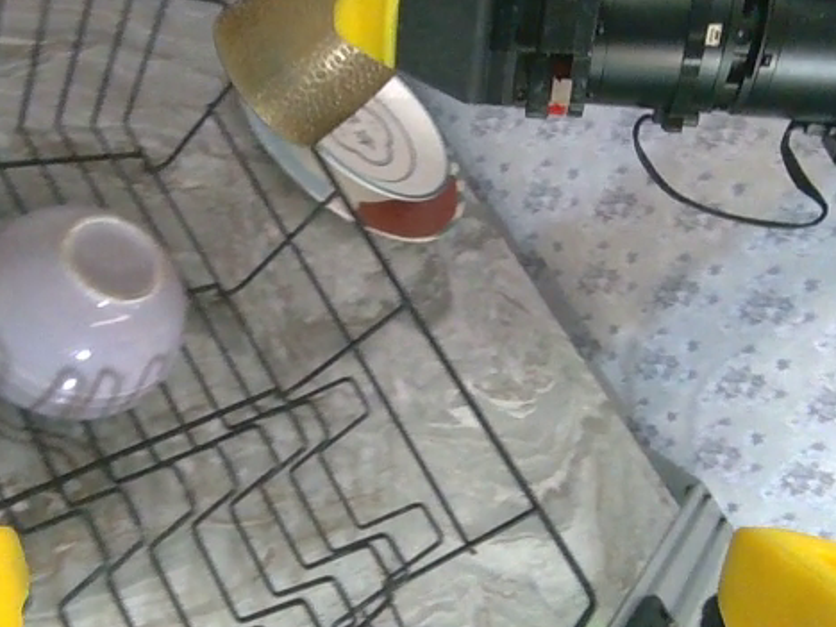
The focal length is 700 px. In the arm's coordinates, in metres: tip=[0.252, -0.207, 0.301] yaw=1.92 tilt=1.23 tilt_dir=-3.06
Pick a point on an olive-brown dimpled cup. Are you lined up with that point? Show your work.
Olive-brown dimpled cup: at (304, 79)
Going straight down, the gripper lands: below the image
Offset right in the image: about 0.021 m
Offset up in the image: about 0.230 m
Image right, in the arm's axes = (cos(yaw), sin(yaw)) = (cos(1.92), sin(1.92)) = (-0.342, 0.940)
Image up, in the arm's axes = (-sin(yaw), cos(yaw)) = (-0.940, -0.342)
Move = offset right * image right + offset up * image up = 0.021 * (-0.342, 0.940) + 0.230 * (-0.940, -0.342) = (-0.223, -0.059) m
Goal = tip + move = (0.252, -0.207) + (-0.223, -0.059) = (0.029, -0.266) m
Distance to move = sqrt((-0.223)^2 + (-0.059)^2) = 0.231 m
Lined up (within 0.02 m)? 0.231 >= 0.02, so no
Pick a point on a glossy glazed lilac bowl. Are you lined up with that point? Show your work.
Glossy glazed lilac bowl: at (74, 299)
Going straight down, the gripper lands: below the image
Offset right in the image: about -0.022 m
Offset up in the image: about 0.173 m
Image right, in the arm's axes = (cos(yaw), sin(yaw)) = (cos(1.92), sin(1.92)) = (-0.342, 0.940)
Image up, in the arm's axes = (-sin(yaw), cos(yaw)) = (-0.940, -0.342)
Move = offset right * image right + offset up * image up = -0.022 * (-0.342, 0.940) + 0.173 * (-0.940, -0.342) = (-0.155, -0.080) m
Goal = tip + move = (0.252, -0.207) + (-0.155, -0.080) = (0.097, -0.287) m
Distance to move = sqrt((-0.155)^2 + (-0.080)^2) = 0.174 m
Lined up (within 0.02 m)? 0.174 >= 0.02, so no
